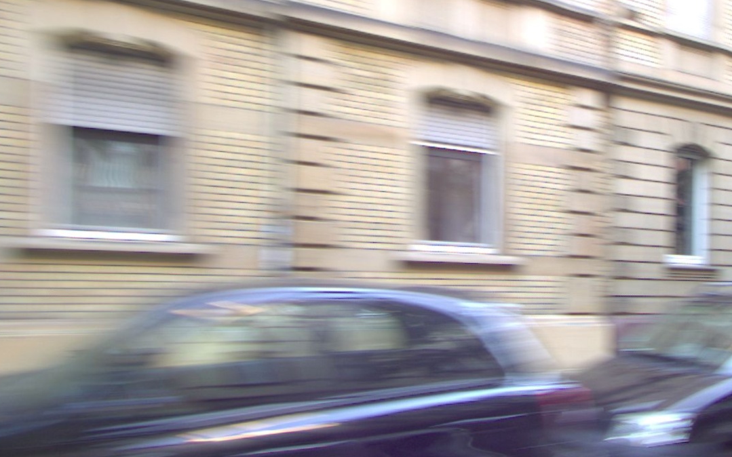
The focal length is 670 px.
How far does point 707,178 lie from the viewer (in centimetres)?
1032

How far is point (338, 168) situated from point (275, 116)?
2.89 ft

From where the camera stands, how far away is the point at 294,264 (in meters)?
7.72

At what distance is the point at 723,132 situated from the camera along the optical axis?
33.9ft

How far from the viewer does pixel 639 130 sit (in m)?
9.74

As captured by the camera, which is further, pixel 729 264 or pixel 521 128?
pixel 729 264

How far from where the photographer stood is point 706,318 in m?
4.86

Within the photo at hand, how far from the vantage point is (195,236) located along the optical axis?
7.53 meters

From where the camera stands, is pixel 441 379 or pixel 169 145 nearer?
pixel 441 379

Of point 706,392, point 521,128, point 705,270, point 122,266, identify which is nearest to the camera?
point 706,392

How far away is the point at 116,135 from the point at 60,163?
2.10 feet

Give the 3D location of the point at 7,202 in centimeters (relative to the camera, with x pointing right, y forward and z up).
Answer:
(-336, 696, 22)

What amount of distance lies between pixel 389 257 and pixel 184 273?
7.58 ft

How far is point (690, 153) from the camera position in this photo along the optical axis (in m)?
10.4

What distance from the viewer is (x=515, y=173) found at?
8878 mm

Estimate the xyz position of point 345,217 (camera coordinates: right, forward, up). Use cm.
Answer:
(-22, 799, 12)

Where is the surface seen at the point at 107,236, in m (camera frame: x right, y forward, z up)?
(-2.65, 7.44, -0.11)

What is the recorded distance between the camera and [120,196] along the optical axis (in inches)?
303

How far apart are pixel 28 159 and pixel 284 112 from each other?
99.2 inches

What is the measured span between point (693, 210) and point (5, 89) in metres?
9.40

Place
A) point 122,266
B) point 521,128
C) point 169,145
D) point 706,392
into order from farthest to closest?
point 521,128, point 169,145, point 122,266, point 706,392

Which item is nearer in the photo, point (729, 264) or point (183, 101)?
point (183, 101)

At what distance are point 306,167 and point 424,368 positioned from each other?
4.39 metres
